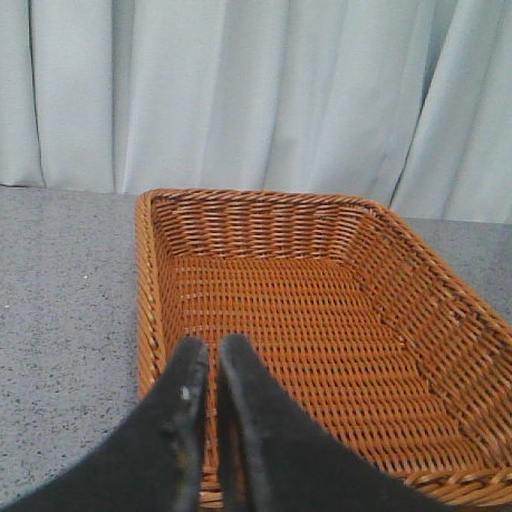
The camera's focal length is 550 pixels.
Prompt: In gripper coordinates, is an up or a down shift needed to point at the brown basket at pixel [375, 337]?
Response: down

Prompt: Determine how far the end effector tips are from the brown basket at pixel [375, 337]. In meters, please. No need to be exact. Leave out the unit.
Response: 0.34

